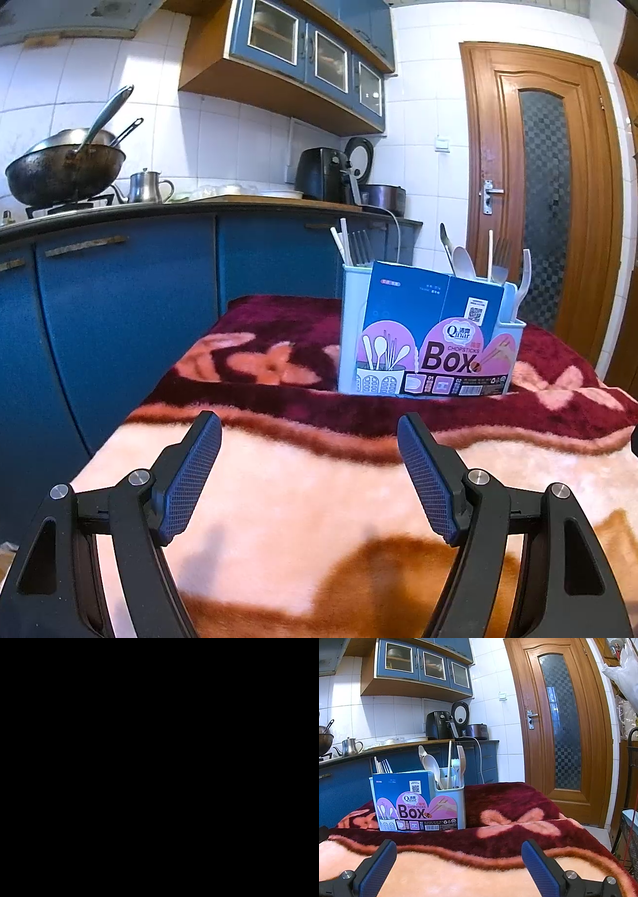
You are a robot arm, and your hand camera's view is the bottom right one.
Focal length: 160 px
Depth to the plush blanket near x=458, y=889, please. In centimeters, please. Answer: The plush blanket near x=458, y=889 sits about 13.3cm away.
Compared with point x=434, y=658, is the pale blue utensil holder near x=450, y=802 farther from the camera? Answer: No.
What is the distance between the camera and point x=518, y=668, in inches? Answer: Around 53.8in.
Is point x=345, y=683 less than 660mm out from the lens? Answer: No.
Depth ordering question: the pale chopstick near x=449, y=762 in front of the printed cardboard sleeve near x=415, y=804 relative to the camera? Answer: No.
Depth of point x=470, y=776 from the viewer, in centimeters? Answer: Depth: 129.4cm.
